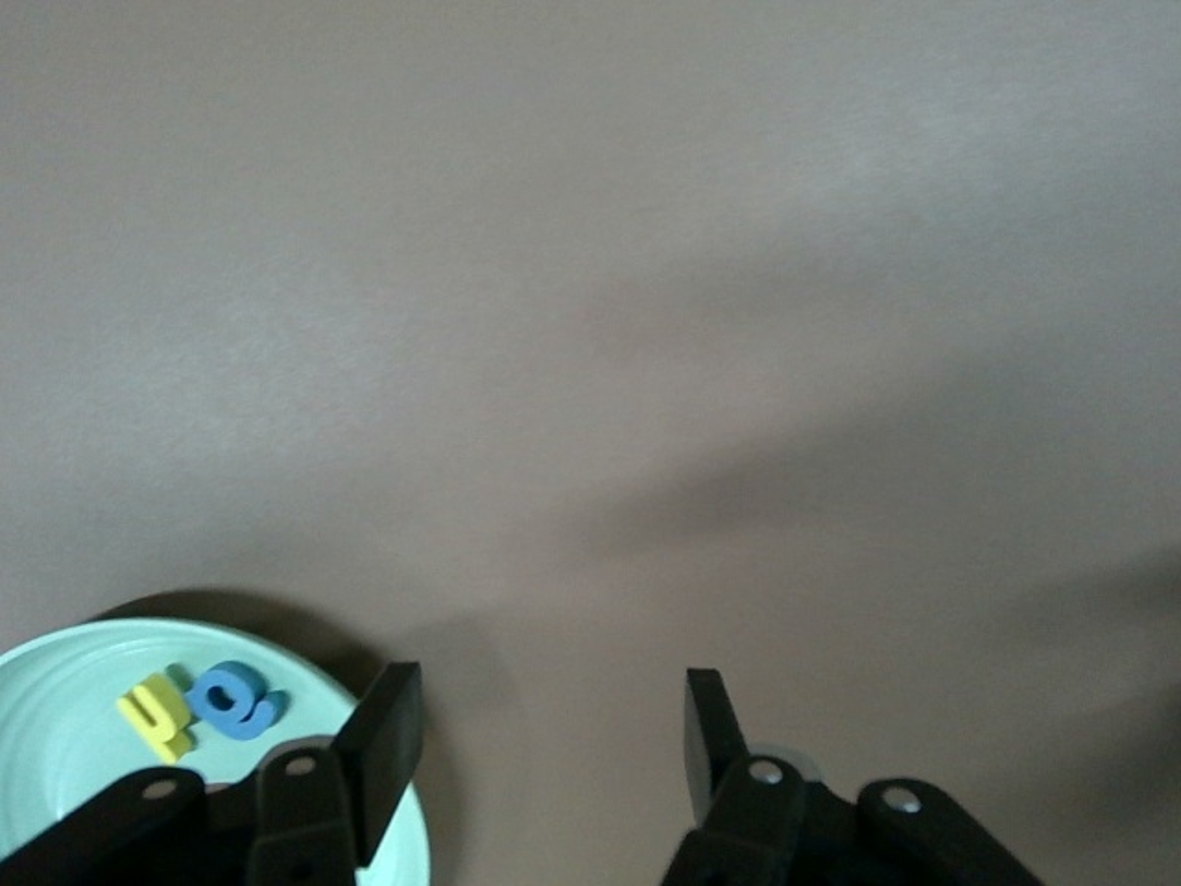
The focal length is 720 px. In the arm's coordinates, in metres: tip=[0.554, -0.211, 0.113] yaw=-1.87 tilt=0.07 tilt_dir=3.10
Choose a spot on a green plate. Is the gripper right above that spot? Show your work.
Green plate: pixel (67, 742)
Going straight down, the gripper lands at: (564, 562)
Gap right in the picture ≈ -0.204 m
Gap up in the picture ≈ -0.070 m
Picture right, in the arm's axes = (cos(yaw), sin(yaw)) = (cos(-1.87), sin(-1.87)) = (-0.295, -0.956)
Picture up, in the arm's axes = (-sin(yaw), cos(yaw)) = (0.956, -0.295)
Move = gap right × picture right + gap up × picture up = -0.204 × (-0.295, -0.956) + (-0.070) × (0.956, -0.295) = (-0.007, 0.216) m
Goal = tip + move = (0.554, -0.211) + (-0.007, 0.216) = (0.547, 0.005) m
Distance to move = √((-0.007)² + 0.216²) = 0.216 m
Lined up (within 0.02 m)? 0.216 ≥ 0.02, so no
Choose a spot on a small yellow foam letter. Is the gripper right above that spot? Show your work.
Small yellow foam letter: pixel (154, 706)
Going straight down, the gripper lands at: (564, 562)
Gap right in the picture ≈ -0.159 m
Gap up in the picture ≈ -0.048 m
Picture right, in the arm's axes = (cos(yaw), sin(yaw)) = (cos(-1.87), sin(-1.87)) = (-0.295, -0.956)
Picture up, in the arm's axes = (-sin(yaw), cos(yaw)) = (0.956, -0.295)
Move = gap right × picture right + gap up × picture up = -0.159 × (-0.295, -0.956) + (-0.048) × (0.956, -0.295) = (0.001, 0.166) m
Goal = tip + move = (0.554, -0.211) + (0.001, 0.166) = (0.555, -0.045) m
Distance to move = √(0.001² + 0.166²) = 0.166 m
Lined up (within 0.02 m)? 0.166 ≥ 0.02, so no
